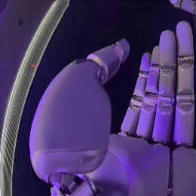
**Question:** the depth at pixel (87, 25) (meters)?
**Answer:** About 0.919 m

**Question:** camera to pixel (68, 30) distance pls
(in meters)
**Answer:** About 1.045 m

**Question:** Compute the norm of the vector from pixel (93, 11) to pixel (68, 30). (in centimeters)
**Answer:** About 33.6 cm

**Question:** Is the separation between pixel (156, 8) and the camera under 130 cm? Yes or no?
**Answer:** Yes

